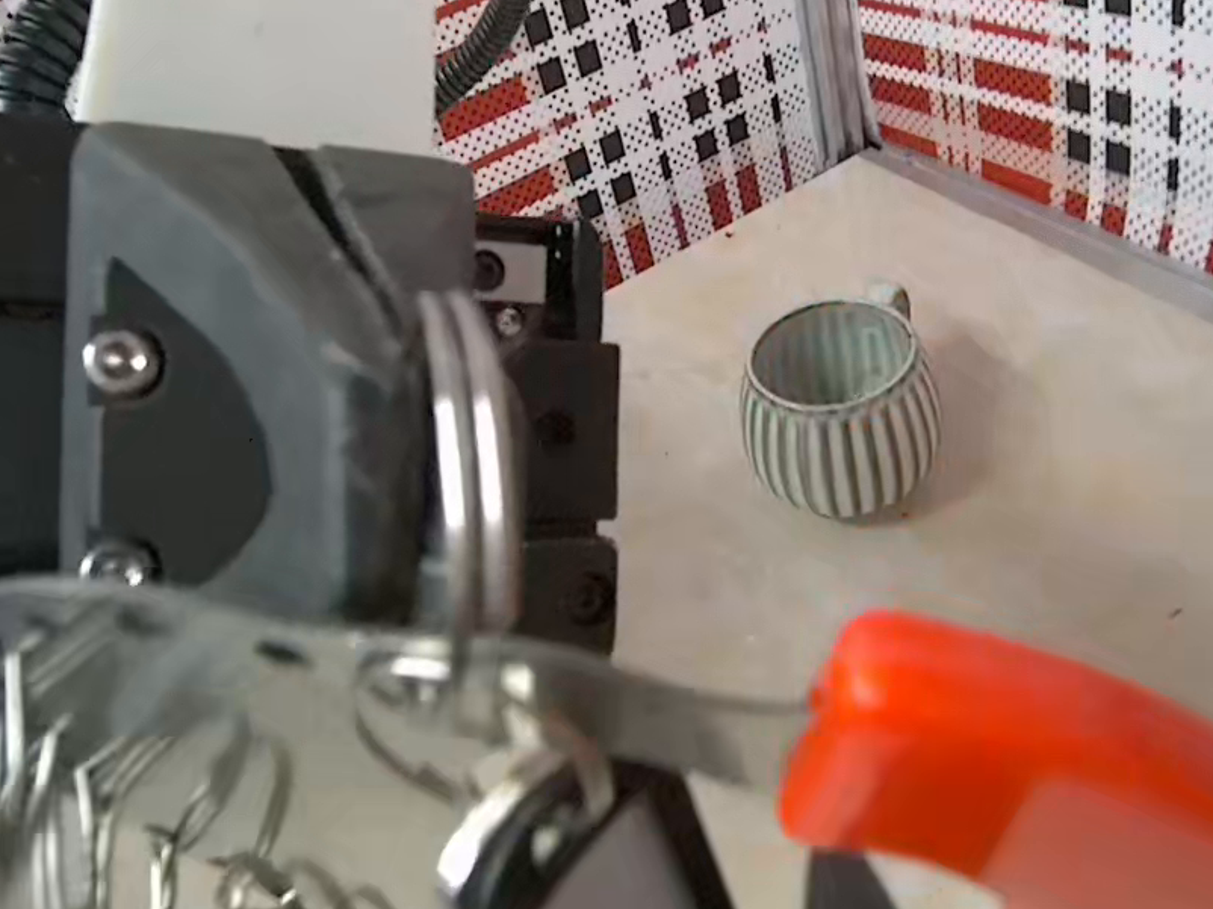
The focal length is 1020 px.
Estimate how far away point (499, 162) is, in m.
0.750
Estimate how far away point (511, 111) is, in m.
0.737
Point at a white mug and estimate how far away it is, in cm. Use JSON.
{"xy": [843, 451], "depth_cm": 48.3}
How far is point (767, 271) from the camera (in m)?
0.719
